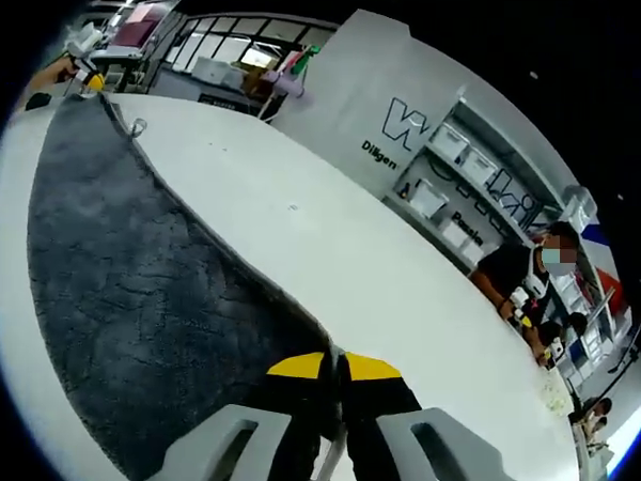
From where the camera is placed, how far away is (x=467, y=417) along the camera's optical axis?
0.536ft

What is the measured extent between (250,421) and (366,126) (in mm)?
2728

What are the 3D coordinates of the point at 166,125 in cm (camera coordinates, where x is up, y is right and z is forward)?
(24.5, -32.6, 34.9)

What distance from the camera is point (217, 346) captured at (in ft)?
0.382

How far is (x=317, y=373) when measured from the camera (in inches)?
3.36

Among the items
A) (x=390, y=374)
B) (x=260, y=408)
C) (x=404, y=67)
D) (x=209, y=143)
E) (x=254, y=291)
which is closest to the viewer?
(x=260, y=408)

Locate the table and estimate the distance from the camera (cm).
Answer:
(327,230), 35.9 cm

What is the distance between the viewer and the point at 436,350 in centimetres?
25.0

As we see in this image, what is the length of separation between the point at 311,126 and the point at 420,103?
4.328 ft

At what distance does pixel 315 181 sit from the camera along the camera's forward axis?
55.4cm

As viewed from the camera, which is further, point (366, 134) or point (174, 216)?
point (366, 134)

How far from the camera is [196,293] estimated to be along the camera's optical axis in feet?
0.452

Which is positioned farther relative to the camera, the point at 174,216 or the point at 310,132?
the point at 310,132

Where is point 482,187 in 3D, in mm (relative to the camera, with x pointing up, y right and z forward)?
(463, 1350, 1509)

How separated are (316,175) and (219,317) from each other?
532 mm

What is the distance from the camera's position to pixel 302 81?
6.699ft

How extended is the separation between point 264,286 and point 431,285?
387 mm

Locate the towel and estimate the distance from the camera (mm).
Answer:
(135, 273), 115 mm

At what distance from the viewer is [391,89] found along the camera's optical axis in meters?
2.102
